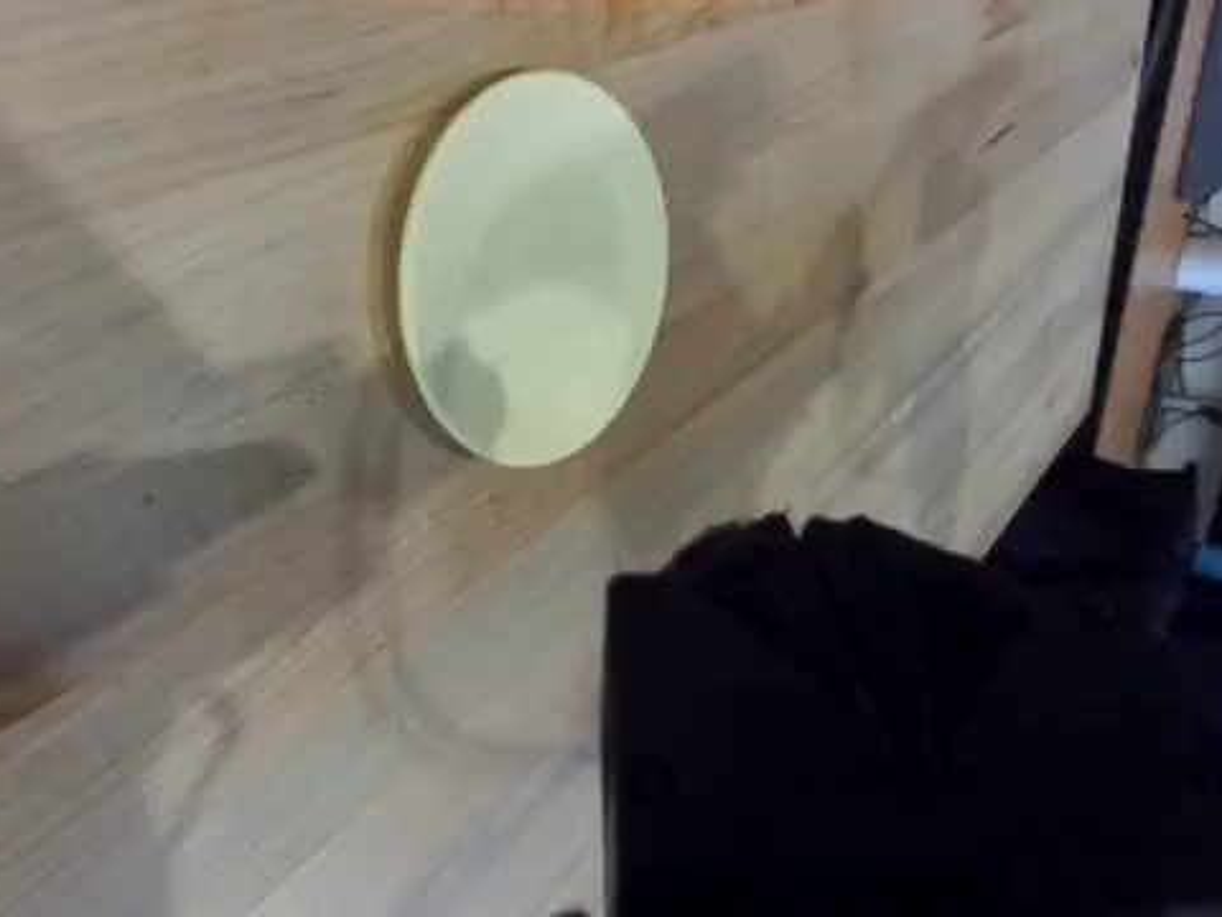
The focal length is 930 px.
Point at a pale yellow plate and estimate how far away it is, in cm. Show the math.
Location: (535, 227)
Opposite edges: (533, 72), (533, 464)
Span in pixels = 464 - 72 = 392 px
Physical span ≈ 11.3 cm
Distance from the camera = focal length * physical span / span in pixels = 930 * 11.3 / 392 = 26.8 cm
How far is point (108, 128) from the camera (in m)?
0.182
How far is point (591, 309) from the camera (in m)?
0.300
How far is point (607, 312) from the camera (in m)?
0.306
